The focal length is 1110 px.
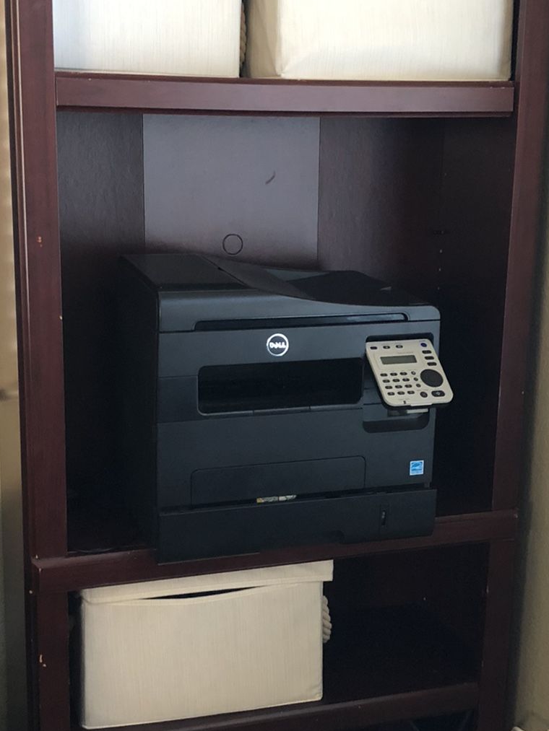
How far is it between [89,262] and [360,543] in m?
0.62

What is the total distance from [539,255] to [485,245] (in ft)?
0.36

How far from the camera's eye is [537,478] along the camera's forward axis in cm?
184

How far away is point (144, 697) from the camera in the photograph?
1633 mm

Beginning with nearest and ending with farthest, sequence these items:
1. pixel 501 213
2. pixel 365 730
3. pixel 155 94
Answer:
pixel 155 94 < pixel 501 213 < pixel 365 730

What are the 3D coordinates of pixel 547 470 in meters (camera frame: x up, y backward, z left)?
(-0.17, -1.81, -0.44)

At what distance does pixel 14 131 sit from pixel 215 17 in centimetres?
32

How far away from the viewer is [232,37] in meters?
1.54

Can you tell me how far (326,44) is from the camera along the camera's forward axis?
1.52 metres

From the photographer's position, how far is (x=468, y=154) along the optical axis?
1.80 m

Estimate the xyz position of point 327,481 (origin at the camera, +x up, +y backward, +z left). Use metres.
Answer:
(-0.17, -1.59, -0.08)

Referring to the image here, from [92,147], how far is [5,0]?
1.15 feet

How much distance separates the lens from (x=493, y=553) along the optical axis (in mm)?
1773

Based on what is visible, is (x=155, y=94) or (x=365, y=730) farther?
(x=365, y=730)

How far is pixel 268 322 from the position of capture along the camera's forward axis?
152cm

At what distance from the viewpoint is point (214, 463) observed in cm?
153

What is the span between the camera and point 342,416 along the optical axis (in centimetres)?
158

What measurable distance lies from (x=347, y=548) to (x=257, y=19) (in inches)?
30.5

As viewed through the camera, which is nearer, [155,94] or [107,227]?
[155,94]

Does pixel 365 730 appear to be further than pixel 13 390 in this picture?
Yes

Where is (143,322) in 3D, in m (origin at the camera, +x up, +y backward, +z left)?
(0.06, -1.54, 0.18)

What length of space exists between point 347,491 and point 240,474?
171 mm

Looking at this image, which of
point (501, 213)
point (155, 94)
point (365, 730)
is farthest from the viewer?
point (365, 730)
